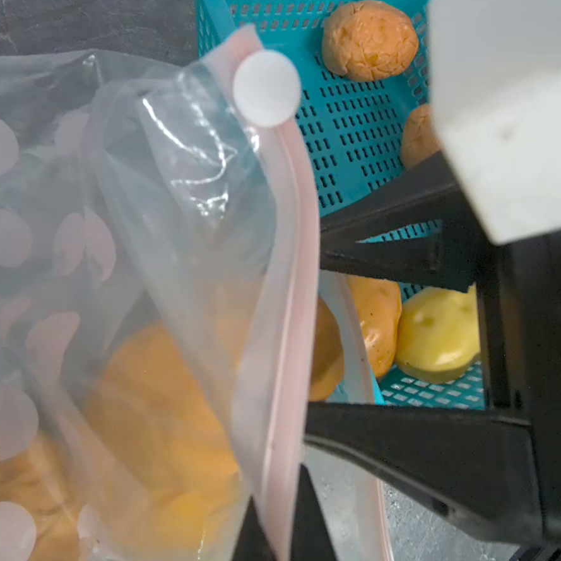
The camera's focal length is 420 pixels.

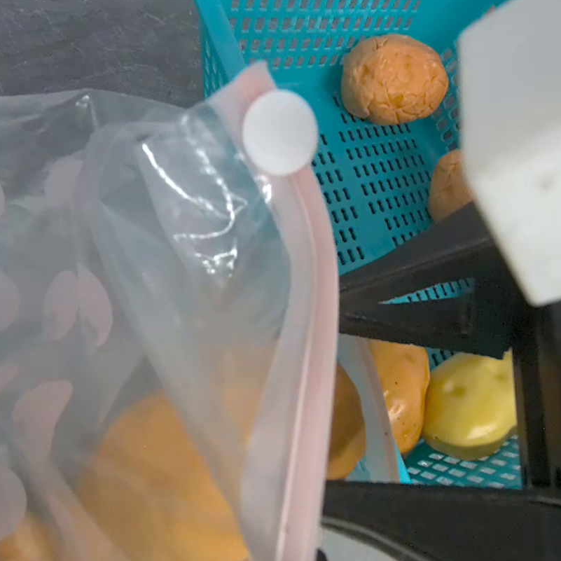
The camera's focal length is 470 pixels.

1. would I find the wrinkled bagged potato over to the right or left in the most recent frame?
right
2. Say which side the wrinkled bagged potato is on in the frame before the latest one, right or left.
right
